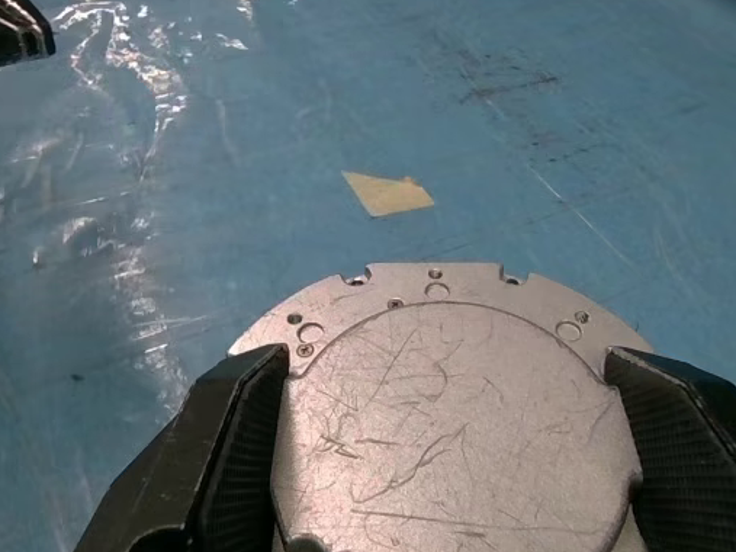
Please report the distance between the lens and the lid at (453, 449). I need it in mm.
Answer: Around 85 millimeters.
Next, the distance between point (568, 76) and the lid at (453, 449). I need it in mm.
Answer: Straight line: 238 millimeters.
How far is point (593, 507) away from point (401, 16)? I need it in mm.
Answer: Around 294 millimeters, point to point.
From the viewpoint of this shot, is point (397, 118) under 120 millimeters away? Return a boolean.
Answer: False
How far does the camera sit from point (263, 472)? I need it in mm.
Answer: The depth is 82 millimeters.
